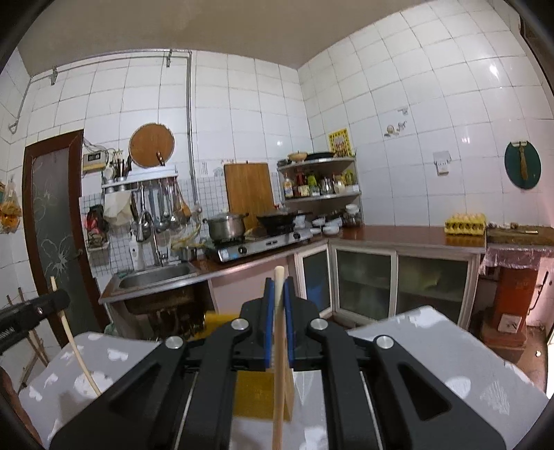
Relative to the camera, the spot at (309,149) sits at a depth of 2.24 meters.
Measured from the camera, the spot at (321,362) is 0.06 meters away.
The camera is separated from the spot at (322,196) by 1.80 meters.
The camera sees the spot at (247,64) at a depth of 1.77 meters.
The spot at (261,174) has a depth from the camera of 1.87 meters.
The segment joining the spot at (247,64) and the spot at (321,362) has a length of 2.49 meters.
